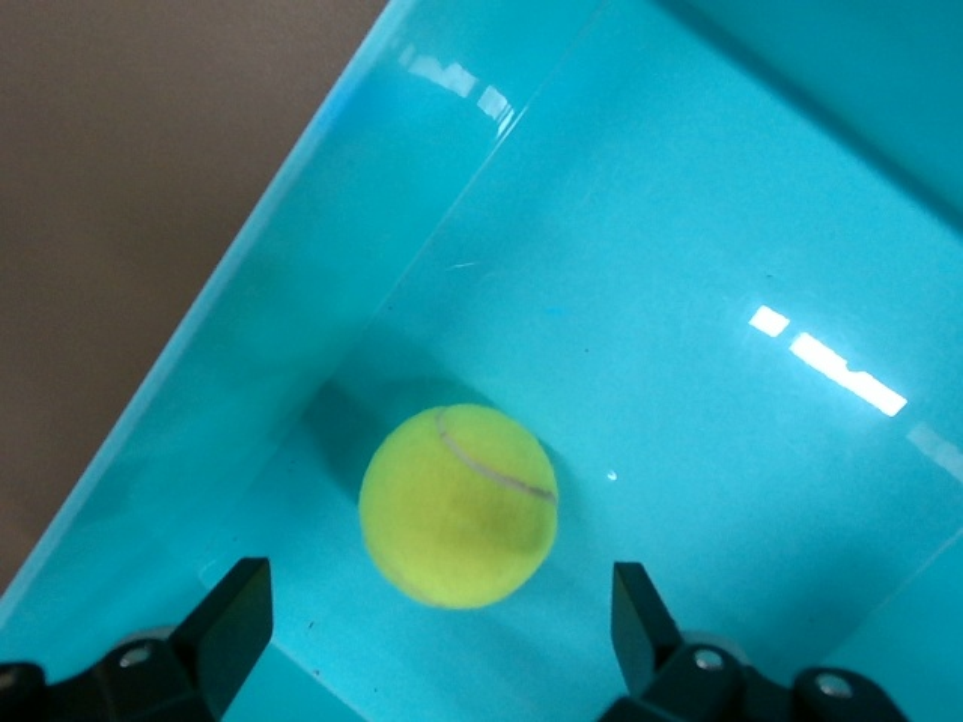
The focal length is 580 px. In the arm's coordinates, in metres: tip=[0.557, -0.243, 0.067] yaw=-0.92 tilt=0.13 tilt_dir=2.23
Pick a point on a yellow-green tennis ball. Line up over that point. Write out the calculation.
Yellow-green tennis ball: pixel (459, 506)
Spot straight below the gripper: (461, 537)
Offset right in the picture ≈ 0.000 m
Offset up in the picture ≈ 0.010 m
Picture right, in the arm's axes = (cos(yaw), sin(yaw)) = (cos(-0.92), sin(-0.92)) = (0.606, -0.796)
Picture up, in the arm's axes = (-sin(yaw), cos(yaw)) = (0.796, 0.606)
Move = offset right × picture right + offset up × picture up = 0.000 × (0.606, -0.796) + 0.010 × (0.796, 0.606) = (0.008, 0.006) m
Target = tip + move = (0.557, -0.243) + (0.008, 0.006) = (0.565, -0.237) m
Length of the move = √(0.008² + 0.006²) = 0.010 m
Lined up before the move (within 0.02 m)? 0.010 < 0.02, so yes
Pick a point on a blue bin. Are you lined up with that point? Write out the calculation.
Blue bin: pixel (288, 324)
Spot straight below the gripper: (461, 537)
Offset right in the picture ≈ -0.047 m
Offset up in the picture ≈ 0.071 m
Picture right, in the arm's axes = (cos(yaw), sin(yaw)) = (cos(-0.92), sin(-0.92)) = (0.606, -0.796)
Picture up, in the arm's axes = (-sin(yaw), cos(yaw)) = (0.796, 0.606)
Move = offset right × picture right + offset up × picture up = -0.047 × (0.606, -0.796) + 0.071 × (0.796, 0.606) = (0.028, 0.080) m
Target = tip + move = (0.557, -0.243) + (0.028, 0.080) = (0.585, -0.163) m
Length of the move = √(0.028² + 0.080²) = 0.085 m
Lined up (within 0.02 m)? 0.085 ≥ 0.02, so no
